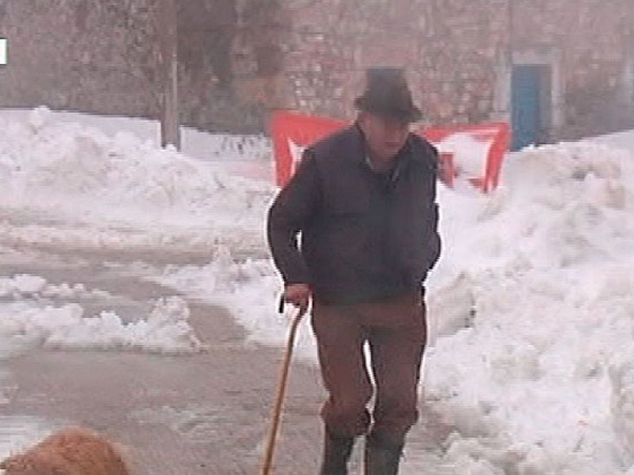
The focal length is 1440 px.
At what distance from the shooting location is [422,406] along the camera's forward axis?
7.69 metres

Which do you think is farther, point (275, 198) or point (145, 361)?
point (145, 361)

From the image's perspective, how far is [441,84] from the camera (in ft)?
80.0

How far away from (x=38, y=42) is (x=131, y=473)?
804 inches

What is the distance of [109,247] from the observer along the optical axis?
563 inches

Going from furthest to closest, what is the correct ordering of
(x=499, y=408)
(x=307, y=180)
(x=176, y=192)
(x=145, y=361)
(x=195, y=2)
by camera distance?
(x=195, y=2), (x=176, y=192), (x=145, y=361), (x=499, y=408), (x=307, y=180)

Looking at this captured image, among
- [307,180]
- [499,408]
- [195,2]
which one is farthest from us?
[195,2]

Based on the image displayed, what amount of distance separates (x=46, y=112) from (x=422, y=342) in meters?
16.3

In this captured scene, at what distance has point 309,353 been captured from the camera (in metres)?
9.18

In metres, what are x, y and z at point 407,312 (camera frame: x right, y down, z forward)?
(0.34, 0.28, 5.40)

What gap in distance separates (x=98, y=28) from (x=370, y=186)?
20.9 meters

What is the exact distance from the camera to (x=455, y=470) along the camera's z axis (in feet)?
21.0

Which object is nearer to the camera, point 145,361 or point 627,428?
point 627,428

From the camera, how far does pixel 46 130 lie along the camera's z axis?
19.8 meters

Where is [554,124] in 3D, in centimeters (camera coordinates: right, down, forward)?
(415, -198, 2527)

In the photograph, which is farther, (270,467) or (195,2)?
(195,2)

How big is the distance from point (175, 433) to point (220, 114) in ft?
56.8

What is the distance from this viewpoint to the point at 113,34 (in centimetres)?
2536

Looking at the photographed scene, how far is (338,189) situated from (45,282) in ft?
21.7

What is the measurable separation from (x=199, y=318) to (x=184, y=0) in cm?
1488

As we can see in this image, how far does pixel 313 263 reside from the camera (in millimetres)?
5353

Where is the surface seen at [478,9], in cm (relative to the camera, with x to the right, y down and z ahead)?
(273, -385, 2443)

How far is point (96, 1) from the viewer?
25400 mm
